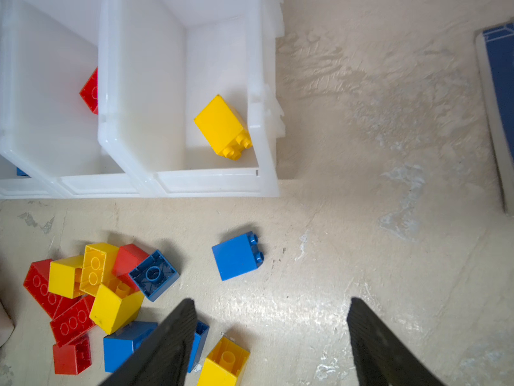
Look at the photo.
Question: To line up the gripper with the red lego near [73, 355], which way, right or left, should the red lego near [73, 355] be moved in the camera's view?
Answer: right

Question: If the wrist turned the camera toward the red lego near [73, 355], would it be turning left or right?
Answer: left

